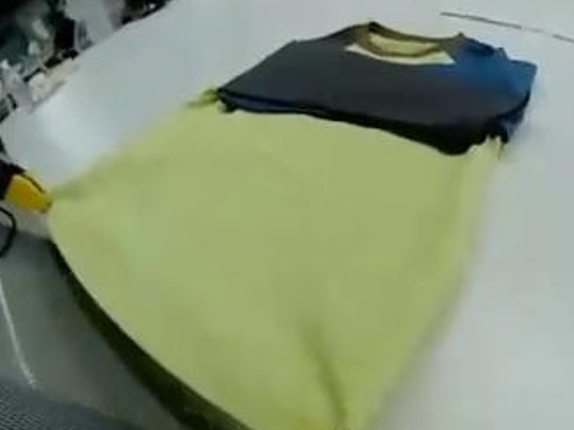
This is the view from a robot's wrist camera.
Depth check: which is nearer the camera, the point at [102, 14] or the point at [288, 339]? The point at [288, 339].
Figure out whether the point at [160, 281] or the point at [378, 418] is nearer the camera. The point at [378, 418].
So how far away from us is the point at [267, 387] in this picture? 159 mm.
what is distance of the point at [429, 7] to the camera 507 mm.
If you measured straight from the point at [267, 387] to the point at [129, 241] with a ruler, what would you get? 168 mm.
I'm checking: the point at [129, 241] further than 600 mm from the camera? Nope.
